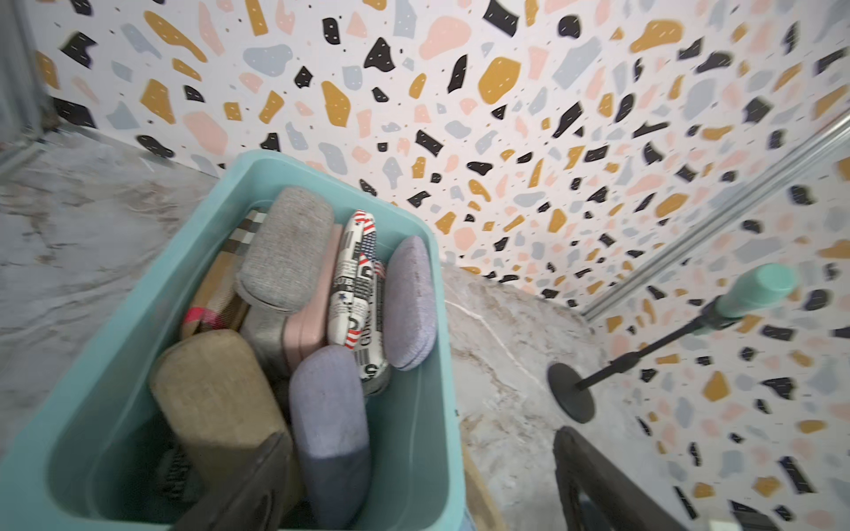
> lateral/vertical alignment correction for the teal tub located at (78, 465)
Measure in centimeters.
17.1 centimetres left, 5.8 centimetres down
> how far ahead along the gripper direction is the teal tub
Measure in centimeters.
3.0 centimetres
